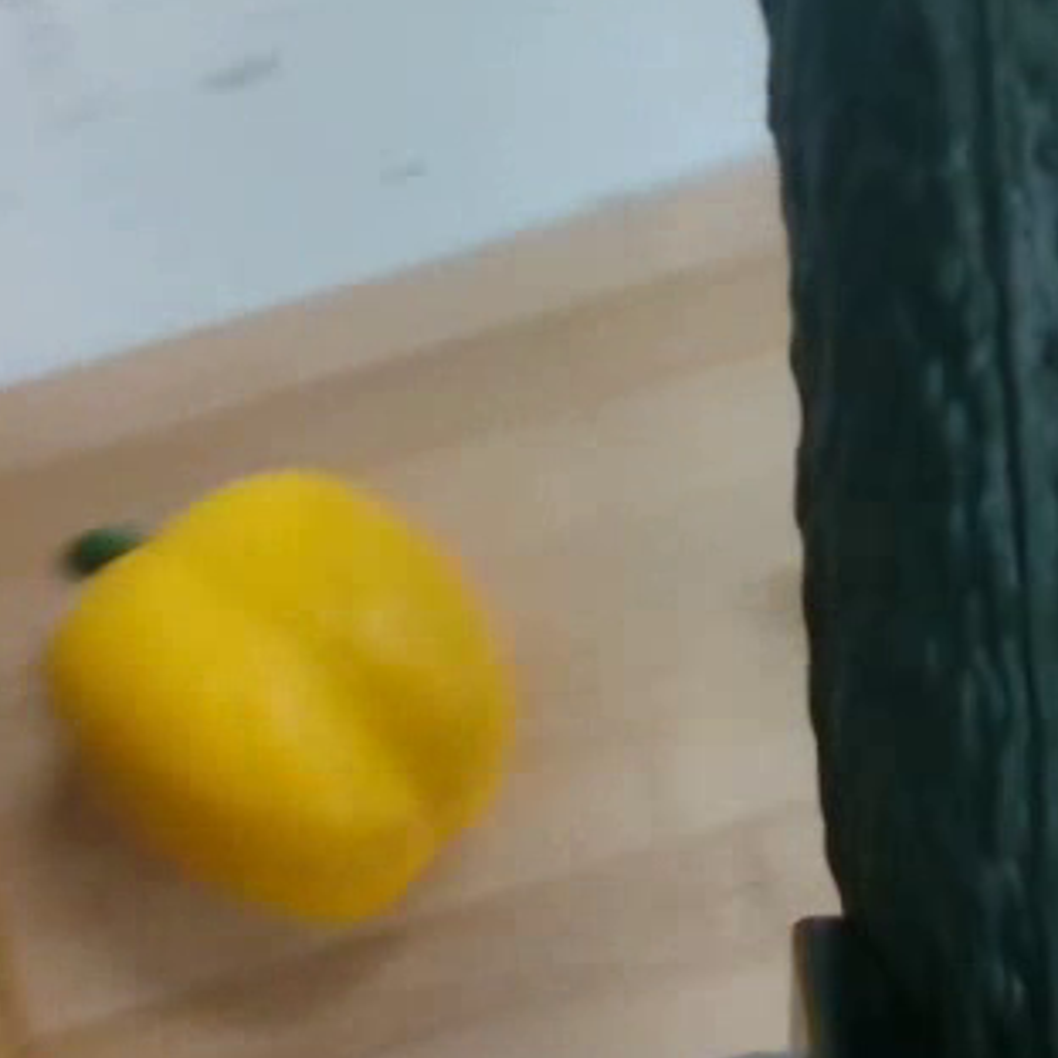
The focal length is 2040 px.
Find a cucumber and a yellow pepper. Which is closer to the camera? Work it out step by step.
Cucumber: at (995, 530), depth ≈ 15.4 cm
Yellow pepper: at (283, 734), depth ≈ 35.3 cm
Comparison: 15.4 < 35.3
Closer to the camera: cucumber
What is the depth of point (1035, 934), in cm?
15.4
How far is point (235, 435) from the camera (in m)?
0.430
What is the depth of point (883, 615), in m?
0.158
